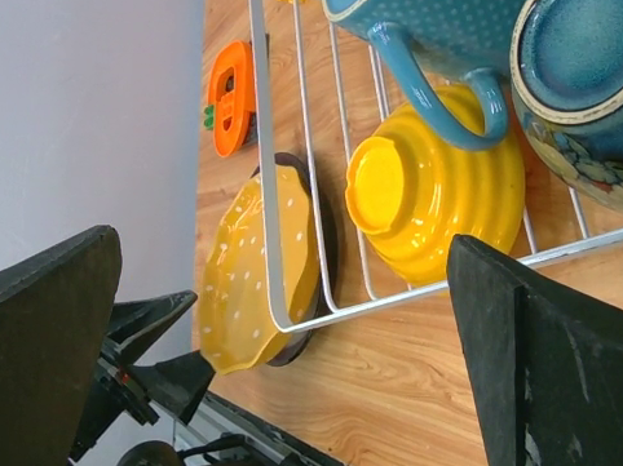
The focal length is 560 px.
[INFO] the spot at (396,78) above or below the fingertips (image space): above
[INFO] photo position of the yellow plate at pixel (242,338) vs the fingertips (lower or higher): lower
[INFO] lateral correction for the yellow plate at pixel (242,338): left
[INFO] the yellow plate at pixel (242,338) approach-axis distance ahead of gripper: 5.3 inches
